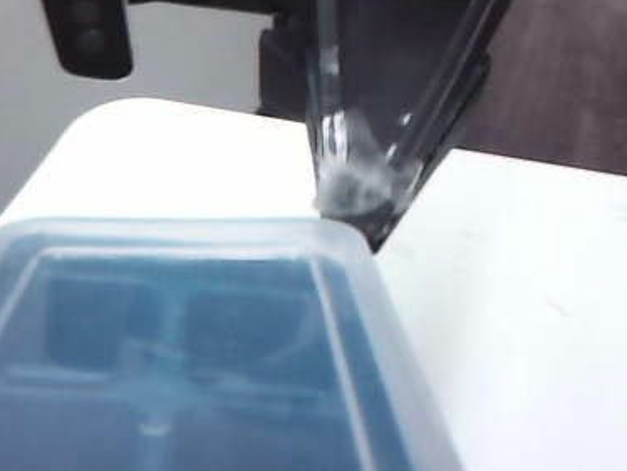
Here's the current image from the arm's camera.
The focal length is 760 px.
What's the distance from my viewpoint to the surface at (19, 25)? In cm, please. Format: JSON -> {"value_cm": 87.6}
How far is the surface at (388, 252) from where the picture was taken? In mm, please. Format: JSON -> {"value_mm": 444}
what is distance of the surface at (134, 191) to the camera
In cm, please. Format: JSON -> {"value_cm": 49.5}
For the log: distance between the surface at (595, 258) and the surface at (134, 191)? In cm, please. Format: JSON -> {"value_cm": 28.1}
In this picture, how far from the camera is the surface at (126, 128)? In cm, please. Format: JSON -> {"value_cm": 55.3}
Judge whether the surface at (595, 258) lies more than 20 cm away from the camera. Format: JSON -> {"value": true}
